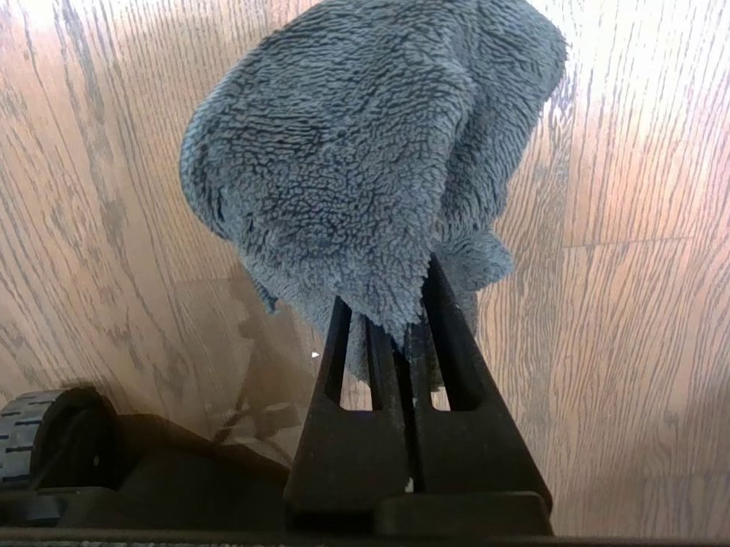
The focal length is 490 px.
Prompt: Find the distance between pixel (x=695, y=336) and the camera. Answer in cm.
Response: 51.6

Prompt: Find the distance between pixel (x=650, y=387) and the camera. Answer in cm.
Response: 53.7

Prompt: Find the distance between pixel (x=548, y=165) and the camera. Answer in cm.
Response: 44.0

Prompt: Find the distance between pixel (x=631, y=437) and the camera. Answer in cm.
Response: 56.2

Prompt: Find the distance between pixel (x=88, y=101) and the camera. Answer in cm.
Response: 41.5

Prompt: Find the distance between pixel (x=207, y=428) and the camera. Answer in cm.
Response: 54.8

